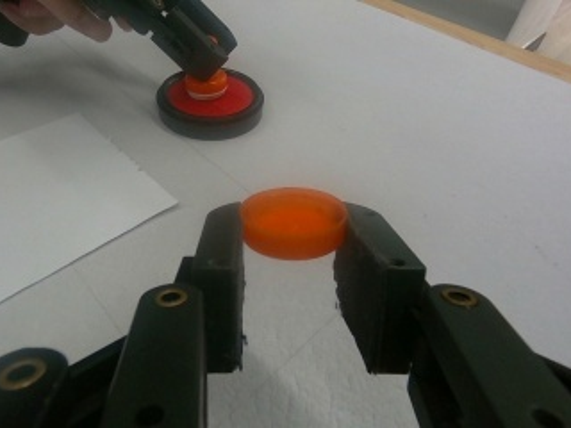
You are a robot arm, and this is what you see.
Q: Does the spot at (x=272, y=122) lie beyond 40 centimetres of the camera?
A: no
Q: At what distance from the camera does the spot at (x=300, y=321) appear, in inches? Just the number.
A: 6.3
